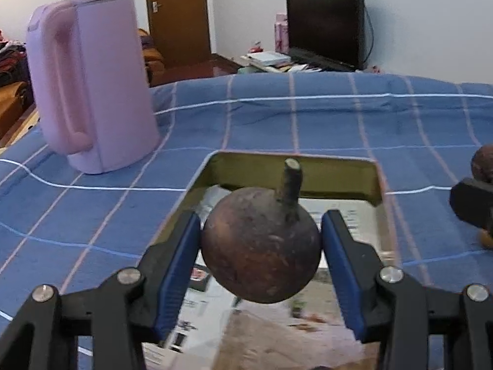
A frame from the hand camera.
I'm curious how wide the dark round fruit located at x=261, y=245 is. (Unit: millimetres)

approximately 44 millimetres

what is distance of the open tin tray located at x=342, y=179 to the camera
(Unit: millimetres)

approximately 261 millimetres

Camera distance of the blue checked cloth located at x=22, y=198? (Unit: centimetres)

approximately 26.9 centimetres

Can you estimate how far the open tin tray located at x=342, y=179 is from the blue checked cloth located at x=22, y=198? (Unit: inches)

approximately 14.0 inches

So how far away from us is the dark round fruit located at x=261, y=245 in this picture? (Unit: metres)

approximately 0.100 metres

